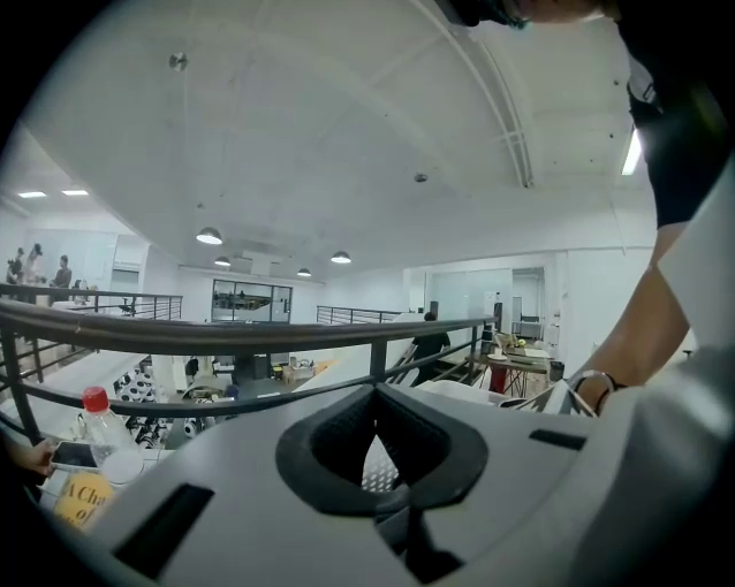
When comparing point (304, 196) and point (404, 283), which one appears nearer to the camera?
point (304, 196)

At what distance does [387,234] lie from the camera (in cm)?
450.7

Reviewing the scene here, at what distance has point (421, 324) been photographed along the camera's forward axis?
921 millimetres

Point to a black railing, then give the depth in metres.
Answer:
(228, 336), 0.361 metres

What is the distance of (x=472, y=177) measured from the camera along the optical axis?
2580mm

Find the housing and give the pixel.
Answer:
(376,459)

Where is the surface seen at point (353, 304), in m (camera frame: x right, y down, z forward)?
(-0.482, 0.368, 5.781)

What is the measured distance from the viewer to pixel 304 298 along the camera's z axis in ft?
20.272

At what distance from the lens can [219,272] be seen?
5014 mm

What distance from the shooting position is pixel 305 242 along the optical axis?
572.5 centimetres

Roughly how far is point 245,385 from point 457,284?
8384mm

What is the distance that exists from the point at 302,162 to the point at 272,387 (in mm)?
7736

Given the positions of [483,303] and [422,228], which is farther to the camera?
[483,303]

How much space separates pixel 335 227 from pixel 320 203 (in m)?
1.123

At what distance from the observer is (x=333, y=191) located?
3374mm

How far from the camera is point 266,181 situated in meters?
2.884

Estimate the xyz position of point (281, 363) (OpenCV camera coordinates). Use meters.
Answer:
(-3.999, 3.245, 7.307)

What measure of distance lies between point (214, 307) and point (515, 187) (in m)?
9.220

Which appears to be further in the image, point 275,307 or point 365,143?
point 275,307
